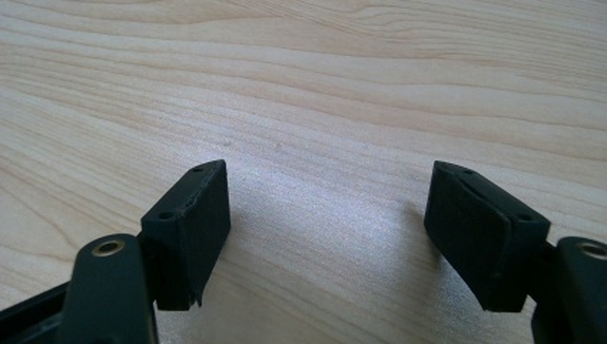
Can you tell if the surface at (x=461, y=199) is closer to the camera than the surface at (x=25, y=158)? Return a boolean. True
From the camera, how far is the surface at (x=245, y=237)? Measure in cm. 10.2
how much further is the surface at (x=380, y=39) than the surface at (x=169, y=181) from the cam
Measure in cm. 3.7
Give me the range from the camera to the surface at (x=448, y=324). Measure in cm. 9.0
Range to the surface at (x=29, y=37)? Measure in cm. 14.8
How far do you reckon the surface at (x=245, y=237) is from the surface at (x=380, y=39)? Measure in cm. 11.2
How distant is the surface at (x=448, y=324) from the surface at (x=25, y=158)? Measure in cm. 15.7
